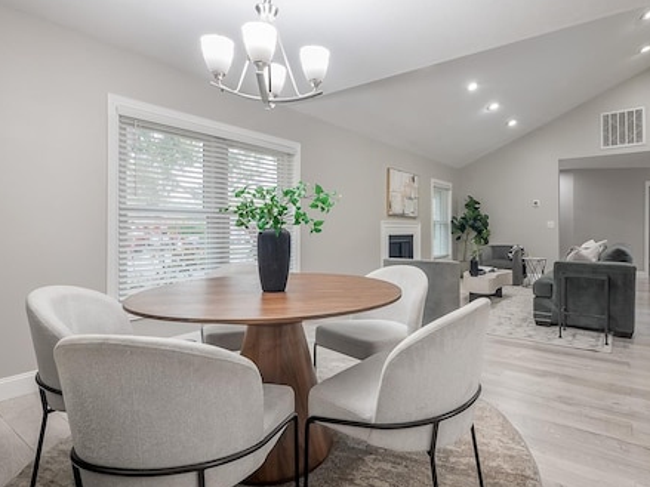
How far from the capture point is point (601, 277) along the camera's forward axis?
3.43m

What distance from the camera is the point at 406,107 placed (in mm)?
4994

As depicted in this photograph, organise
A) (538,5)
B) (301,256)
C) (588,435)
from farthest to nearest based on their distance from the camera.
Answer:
1. (301,256)
2. (538,5)
3. (588,435)

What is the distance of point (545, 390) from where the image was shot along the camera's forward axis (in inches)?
93.9

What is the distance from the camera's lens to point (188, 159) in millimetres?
3403

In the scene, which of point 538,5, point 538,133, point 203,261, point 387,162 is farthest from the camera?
point 538,133

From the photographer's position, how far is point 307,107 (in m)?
4.34

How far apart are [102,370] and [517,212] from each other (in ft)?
25.8

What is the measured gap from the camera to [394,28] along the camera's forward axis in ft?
8.65

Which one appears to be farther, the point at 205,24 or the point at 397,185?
the point at 397,185

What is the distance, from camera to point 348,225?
508 centimetres

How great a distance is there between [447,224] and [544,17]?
222 inches

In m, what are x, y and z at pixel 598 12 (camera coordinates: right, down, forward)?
(1.75, -1.47, 2.21)

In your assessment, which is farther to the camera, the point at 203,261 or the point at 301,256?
the point at 301,256

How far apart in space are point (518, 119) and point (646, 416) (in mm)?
5692

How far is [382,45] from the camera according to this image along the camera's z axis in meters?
2.87

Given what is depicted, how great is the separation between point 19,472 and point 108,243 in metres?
1.48

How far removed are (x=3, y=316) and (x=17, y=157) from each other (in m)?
0.95

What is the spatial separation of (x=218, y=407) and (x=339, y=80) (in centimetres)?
321

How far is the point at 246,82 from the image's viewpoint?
11.8 feet

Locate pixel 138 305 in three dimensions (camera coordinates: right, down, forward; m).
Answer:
(-0.66, 0.22, 1.50)

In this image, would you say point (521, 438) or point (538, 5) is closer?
point (521, 438)

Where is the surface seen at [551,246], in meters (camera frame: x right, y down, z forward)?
(4.42, 0.05, 7.04)
